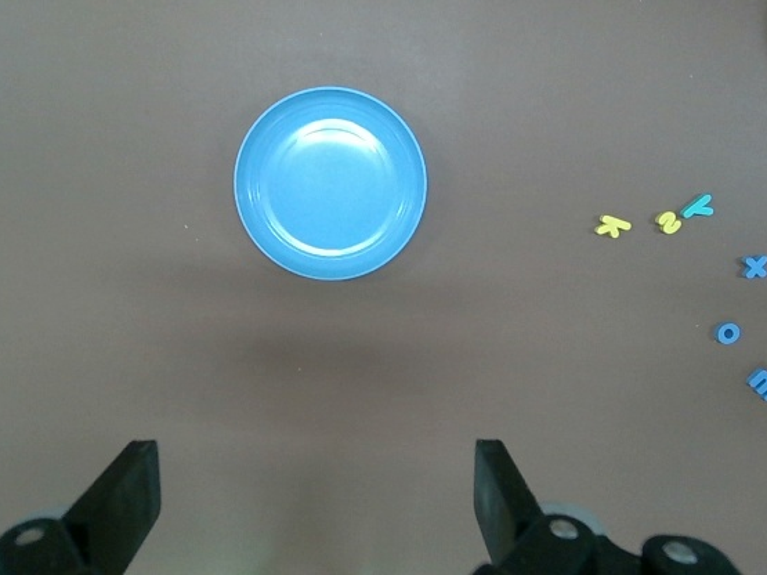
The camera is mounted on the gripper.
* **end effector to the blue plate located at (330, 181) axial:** 41.1 cm.
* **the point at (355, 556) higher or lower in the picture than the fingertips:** Lower.
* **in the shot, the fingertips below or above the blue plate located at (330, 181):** Below.
